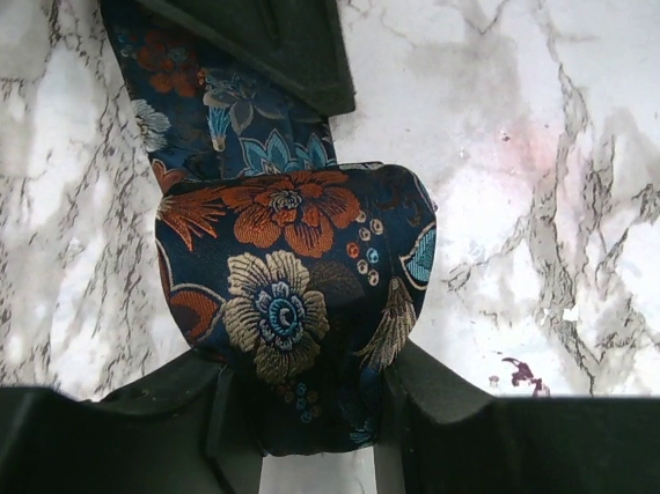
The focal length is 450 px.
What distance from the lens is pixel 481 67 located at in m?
0.206

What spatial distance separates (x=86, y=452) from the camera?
0.047 meters

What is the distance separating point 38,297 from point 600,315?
224 millimetres

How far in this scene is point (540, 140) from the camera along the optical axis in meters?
0.201

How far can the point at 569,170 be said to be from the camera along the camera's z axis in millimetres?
200

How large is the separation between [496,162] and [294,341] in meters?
0.141

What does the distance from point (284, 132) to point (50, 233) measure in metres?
0.098

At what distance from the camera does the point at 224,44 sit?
0.159 m

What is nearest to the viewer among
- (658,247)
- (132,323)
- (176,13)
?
(176,13)

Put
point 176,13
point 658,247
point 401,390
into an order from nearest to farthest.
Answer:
point 401,390, point 176,13, point 658,247

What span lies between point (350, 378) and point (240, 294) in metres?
0.032

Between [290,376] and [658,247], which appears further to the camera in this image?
[658,247]

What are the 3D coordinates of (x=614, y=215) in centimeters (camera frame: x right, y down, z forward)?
(12.6, -1.4, 19.7)

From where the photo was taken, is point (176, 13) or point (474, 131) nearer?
point (176, 13)

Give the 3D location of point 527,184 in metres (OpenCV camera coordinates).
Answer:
(0.086, -0.027, 0.197)

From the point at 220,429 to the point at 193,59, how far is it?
151 mm

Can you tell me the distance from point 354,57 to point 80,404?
190mm

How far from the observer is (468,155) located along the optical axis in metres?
0.197

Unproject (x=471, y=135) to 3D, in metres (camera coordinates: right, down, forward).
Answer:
(0.062, -0.049, 0.199)

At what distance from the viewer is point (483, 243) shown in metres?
0.189

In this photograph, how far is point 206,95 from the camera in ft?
0.582

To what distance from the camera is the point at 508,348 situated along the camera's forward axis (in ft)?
0.596

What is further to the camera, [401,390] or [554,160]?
[554,160]
